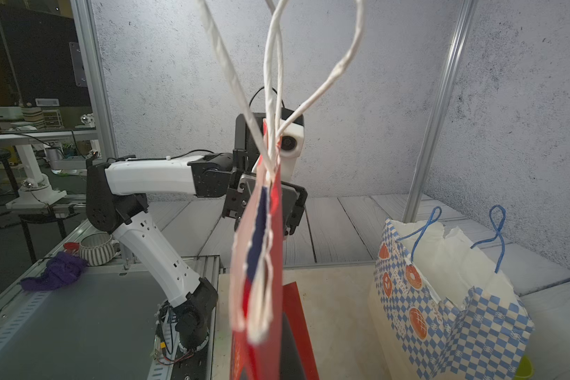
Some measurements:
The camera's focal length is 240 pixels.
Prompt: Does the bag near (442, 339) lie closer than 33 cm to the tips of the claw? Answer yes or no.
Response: No

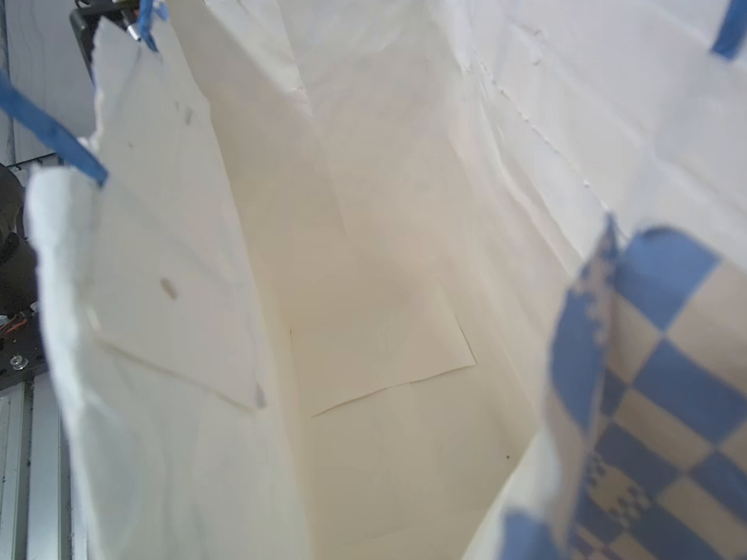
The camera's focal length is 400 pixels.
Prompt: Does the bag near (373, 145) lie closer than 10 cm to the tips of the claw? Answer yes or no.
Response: No

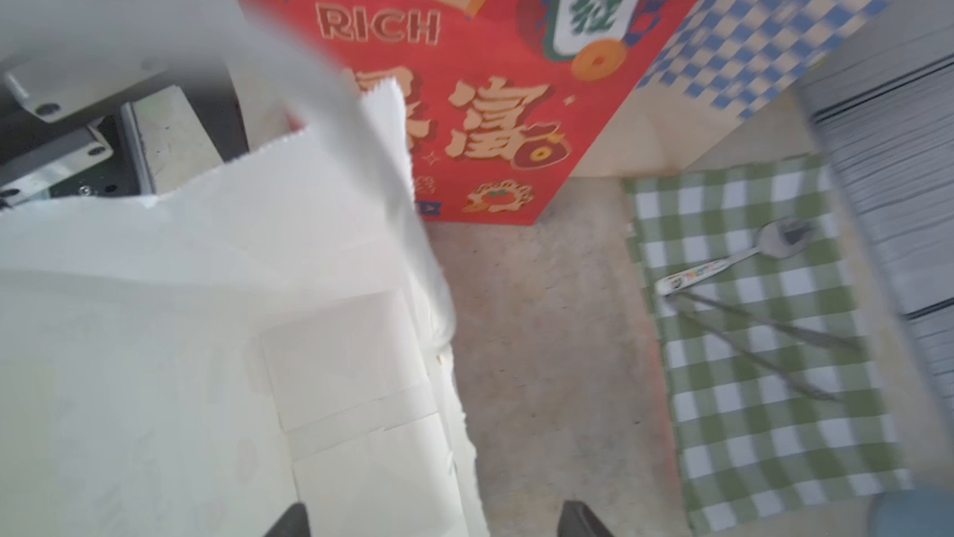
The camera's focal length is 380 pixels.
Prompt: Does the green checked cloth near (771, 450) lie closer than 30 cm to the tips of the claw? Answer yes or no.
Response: No

